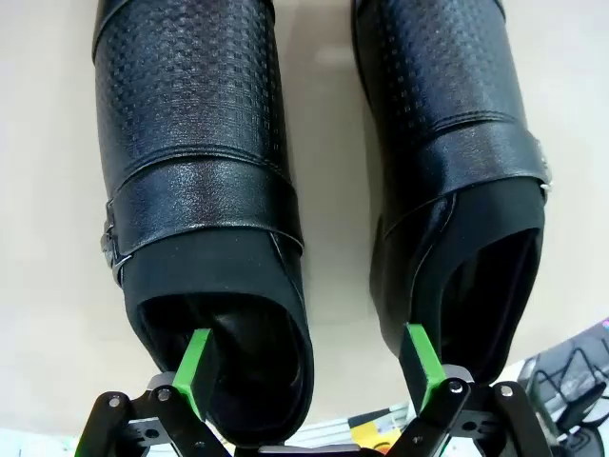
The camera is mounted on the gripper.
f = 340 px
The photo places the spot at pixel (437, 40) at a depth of 112 mm.
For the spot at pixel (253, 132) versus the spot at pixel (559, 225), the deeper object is the spot at pixel (559, 225).
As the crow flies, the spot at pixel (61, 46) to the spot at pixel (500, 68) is 212 mm.
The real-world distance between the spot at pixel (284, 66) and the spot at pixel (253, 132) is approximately 70 mm.
